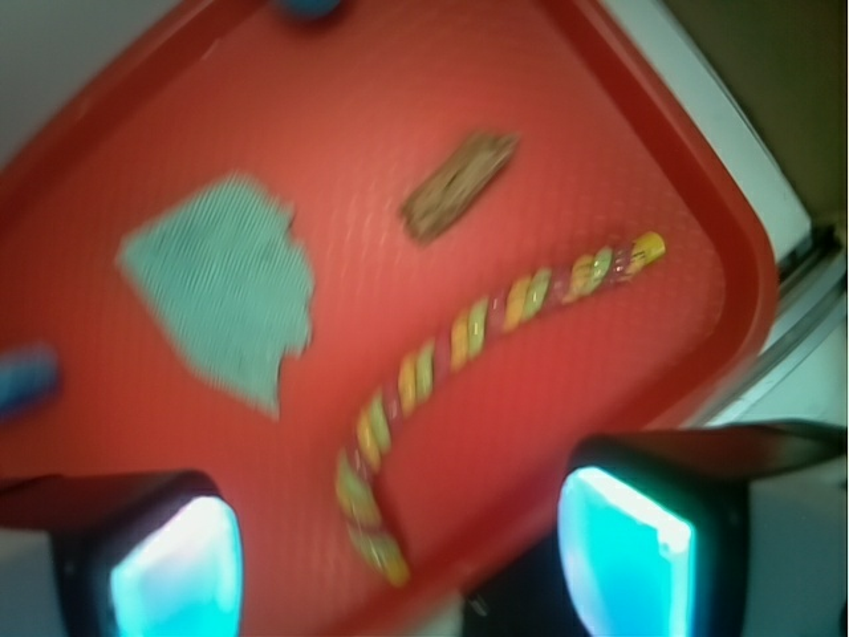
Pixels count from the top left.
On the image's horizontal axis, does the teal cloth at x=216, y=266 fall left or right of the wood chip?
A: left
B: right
A: left
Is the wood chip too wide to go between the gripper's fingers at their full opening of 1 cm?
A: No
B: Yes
B: Yes
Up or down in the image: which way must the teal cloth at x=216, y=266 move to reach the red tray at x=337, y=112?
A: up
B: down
A: up
